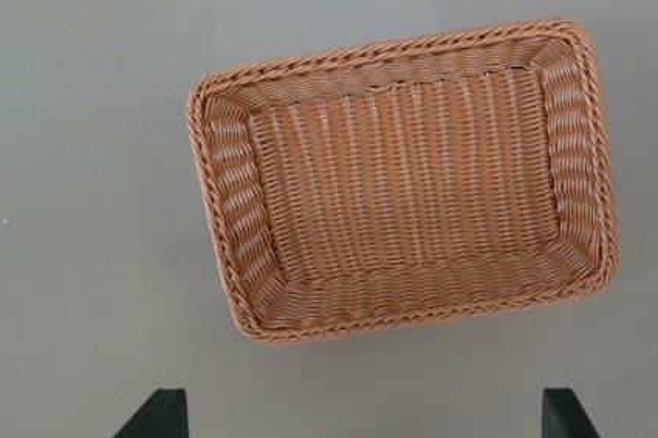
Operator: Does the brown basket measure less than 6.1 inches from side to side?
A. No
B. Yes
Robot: A
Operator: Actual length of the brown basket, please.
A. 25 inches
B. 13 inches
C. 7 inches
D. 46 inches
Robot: B
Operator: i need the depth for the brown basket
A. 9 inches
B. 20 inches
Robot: B
